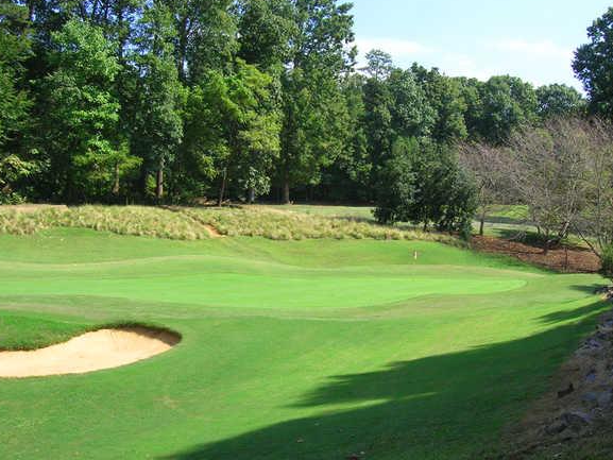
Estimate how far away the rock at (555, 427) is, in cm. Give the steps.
Edges: (545, 433), (566, 423)
True size ≈ 22.6 cm
Size in the image = √((566 - 545)² + (433 - 423)²) = 23 px
Focal length ≈ 630 px
Depth = focal length · true size / size in the image = 630 · 22.6 / 23 = 619.0 cm
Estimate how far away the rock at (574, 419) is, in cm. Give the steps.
Edges: (560, 419), (590, 419)
True size ≈ 29.5 cm
Size in the image = 590 - 560 = 30 px
Depth = focal length · true size / size in the image = 630 · 29.5 / 30 = 619.5 cm
